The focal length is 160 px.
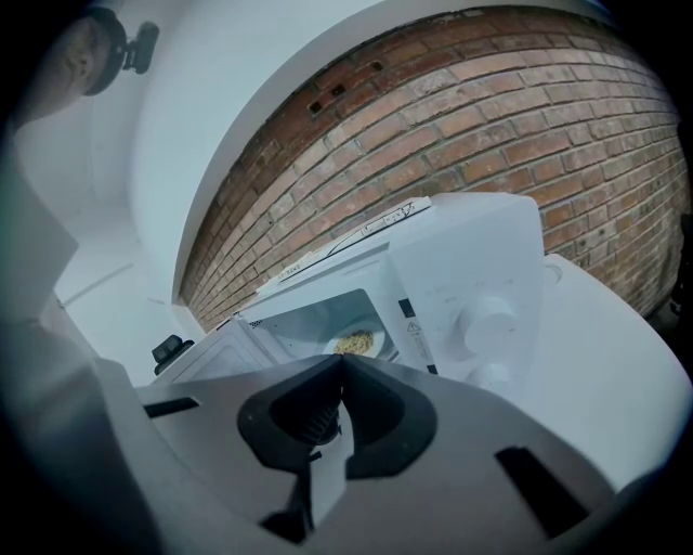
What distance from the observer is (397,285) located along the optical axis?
0.456 feet

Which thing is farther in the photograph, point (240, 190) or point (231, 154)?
point (240, 190)

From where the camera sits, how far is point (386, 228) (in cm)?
17.7

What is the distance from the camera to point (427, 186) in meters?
0.334

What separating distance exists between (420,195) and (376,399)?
40.9cm

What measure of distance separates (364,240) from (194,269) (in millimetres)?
1397

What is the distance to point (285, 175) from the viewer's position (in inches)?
17.29

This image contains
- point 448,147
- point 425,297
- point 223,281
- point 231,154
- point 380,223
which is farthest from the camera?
point 223,281

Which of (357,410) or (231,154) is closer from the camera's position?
(357,410)

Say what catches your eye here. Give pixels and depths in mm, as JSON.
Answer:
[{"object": "white microwave", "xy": [467, 292], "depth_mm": 92}]

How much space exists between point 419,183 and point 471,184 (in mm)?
124

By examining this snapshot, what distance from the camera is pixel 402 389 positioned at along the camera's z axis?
6.1 cm

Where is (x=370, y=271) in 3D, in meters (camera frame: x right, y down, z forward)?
(0.022, -0.004, 0.143)

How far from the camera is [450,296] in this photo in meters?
0.099

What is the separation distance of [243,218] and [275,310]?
0.539 m

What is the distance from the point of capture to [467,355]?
11.1 cm

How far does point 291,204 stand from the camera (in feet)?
1.563

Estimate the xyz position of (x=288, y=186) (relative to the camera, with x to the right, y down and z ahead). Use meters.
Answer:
(-0.176, -0.274, 0.454)
